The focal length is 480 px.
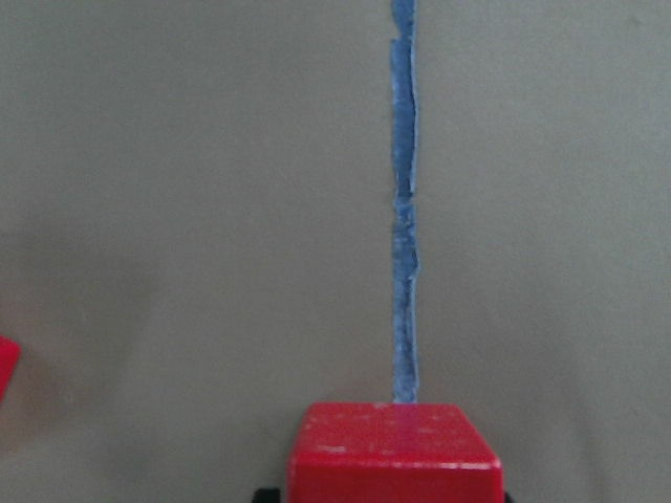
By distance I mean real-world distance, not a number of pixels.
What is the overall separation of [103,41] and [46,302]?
0.314 feet

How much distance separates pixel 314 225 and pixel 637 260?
11.1cm

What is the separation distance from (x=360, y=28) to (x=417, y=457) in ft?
0.46

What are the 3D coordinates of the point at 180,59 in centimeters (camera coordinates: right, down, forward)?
(-5.6, -6.8, 17.4)

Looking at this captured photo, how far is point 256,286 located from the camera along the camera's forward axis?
16.7 cm

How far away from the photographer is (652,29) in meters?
0.17

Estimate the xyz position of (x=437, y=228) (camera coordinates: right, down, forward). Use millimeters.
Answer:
(35, -7, 167)

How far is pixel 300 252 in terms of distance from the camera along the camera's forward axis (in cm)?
16.8

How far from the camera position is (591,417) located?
0.16 m

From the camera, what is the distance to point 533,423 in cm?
16.1

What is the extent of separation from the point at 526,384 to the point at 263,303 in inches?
3.66

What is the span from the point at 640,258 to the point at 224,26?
0.543 feet

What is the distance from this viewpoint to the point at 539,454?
0.16 meters

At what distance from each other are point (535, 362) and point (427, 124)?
0.292ft

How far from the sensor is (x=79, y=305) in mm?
169

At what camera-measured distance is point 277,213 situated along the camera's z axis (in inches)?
6.65

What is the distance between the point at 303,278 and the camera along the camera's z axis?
0.548 ft

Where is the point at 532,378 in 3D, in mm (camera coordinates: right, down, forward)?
(65, 43, 162)
